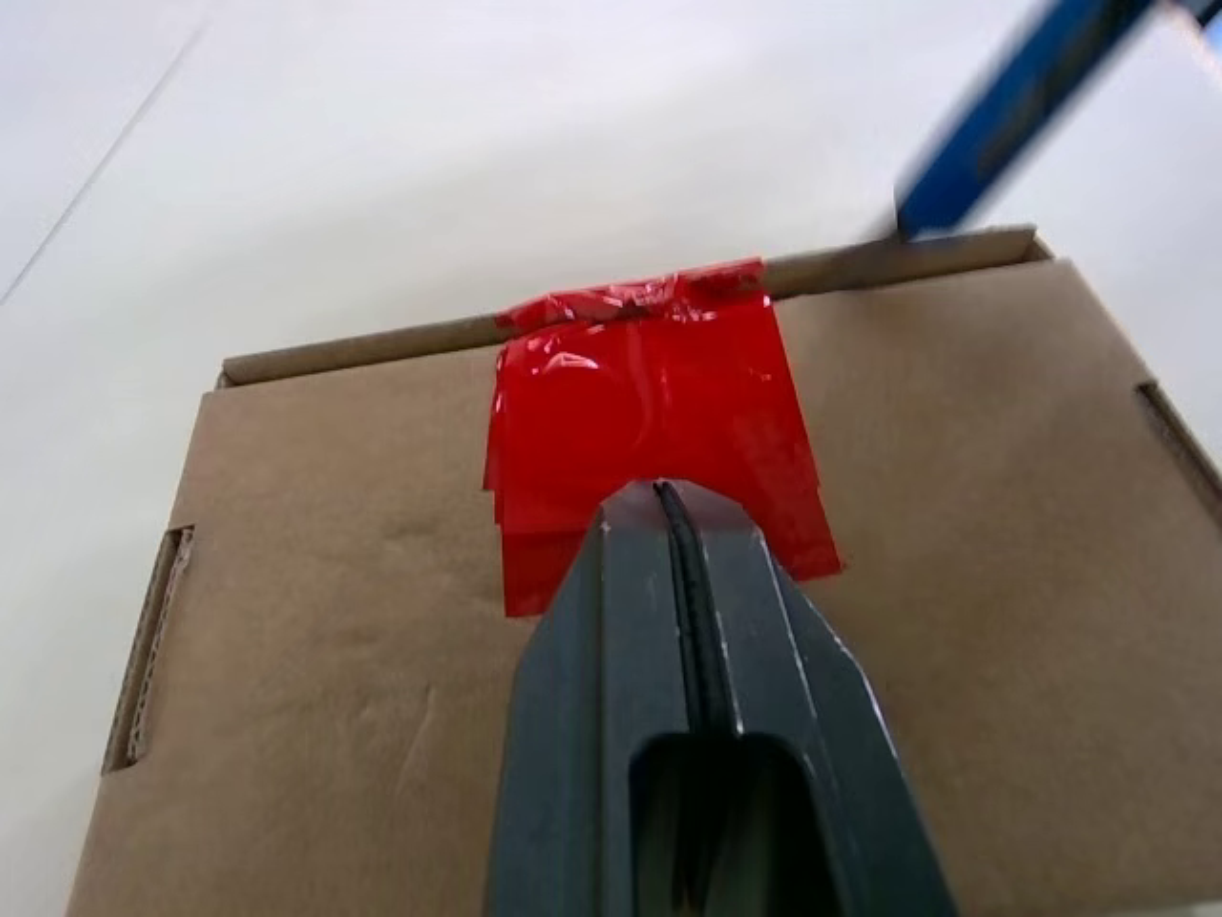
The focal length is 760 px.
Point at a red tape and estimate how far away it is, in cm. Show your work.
Location: (650, 428)
Endpoints: (486, 470), (801, 416)
Size in the image = sqrt((801 - 486)^2 + (470 - 416)^2) = 320 px
True size: about 4.8 cm
Distance = focal length * true size / size in the image = 760 * 4.8 / 320 = 11.4 cm
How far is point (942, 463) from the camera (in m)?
0.113
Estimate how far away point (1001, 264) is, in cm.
13.6
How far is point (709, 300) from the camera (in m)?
0.125
